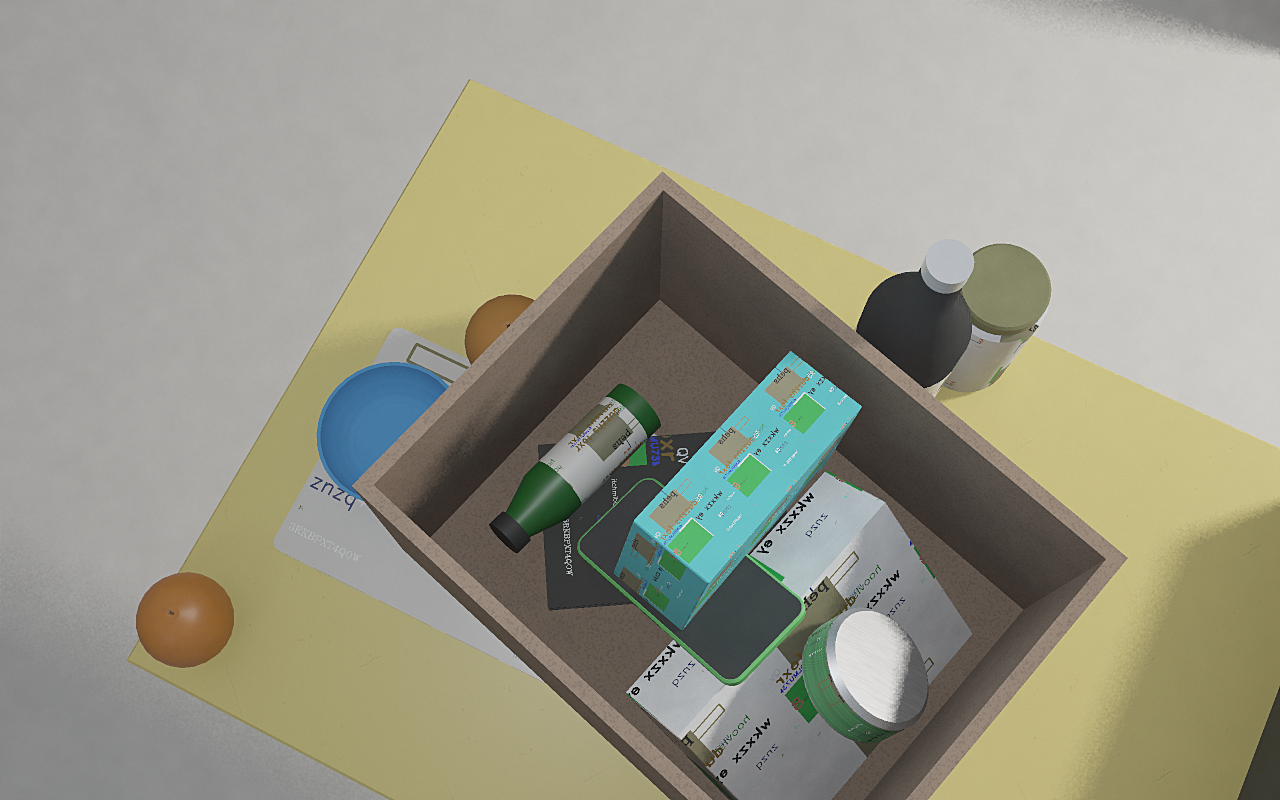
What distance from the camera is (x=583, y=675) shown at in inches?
45.60

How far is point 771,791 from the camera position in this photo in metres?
1.052

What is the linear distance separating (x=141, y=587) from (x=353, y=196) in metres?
0.561

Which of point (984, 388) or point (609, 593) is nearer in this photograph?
point (609, 593)

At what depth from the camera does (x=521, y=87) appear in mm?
2013

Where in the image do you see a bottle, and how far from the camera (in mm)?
(577, 466), 1102 mm

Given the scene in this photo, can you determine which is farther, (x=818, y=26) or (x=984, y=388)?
(x=818, y=26)

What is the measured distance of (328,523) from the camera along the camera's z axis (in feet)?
3.920

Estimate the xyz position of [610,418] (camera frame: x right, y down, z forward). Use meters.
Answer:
(-0.022, 0.014, 1.116)

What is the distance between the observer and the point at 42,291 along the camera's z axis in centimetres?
193.2

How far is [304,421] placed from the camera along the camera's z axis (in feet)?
4.005

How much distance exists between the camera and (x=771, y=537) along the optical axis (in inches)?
41.54

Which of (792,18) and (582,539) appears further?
(792,18)

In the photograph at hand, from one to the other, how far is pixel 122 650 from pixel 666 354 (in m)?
0.921

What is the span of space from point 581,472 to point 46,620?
999 millimetres

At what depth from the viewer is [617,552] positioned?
104.6 cm

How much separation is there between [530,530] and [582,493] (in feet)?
0.153

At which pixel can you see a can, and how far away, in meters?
[865,675], 0.981 meters

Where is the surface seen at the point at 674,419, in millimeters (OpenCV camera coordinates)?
(28, 16, 1216)
